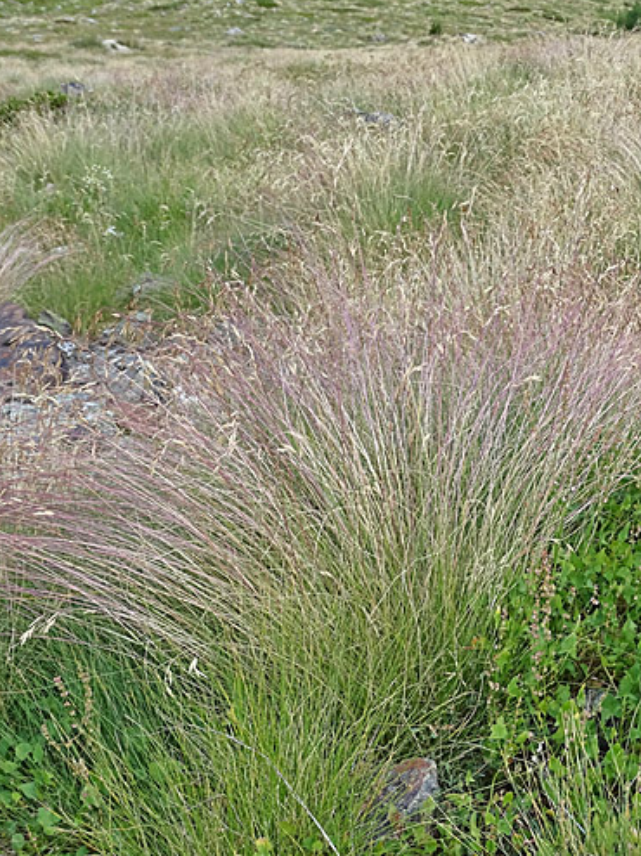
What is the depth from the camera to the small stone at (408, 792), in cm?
162.8
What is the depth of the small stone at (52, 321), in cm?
458.2
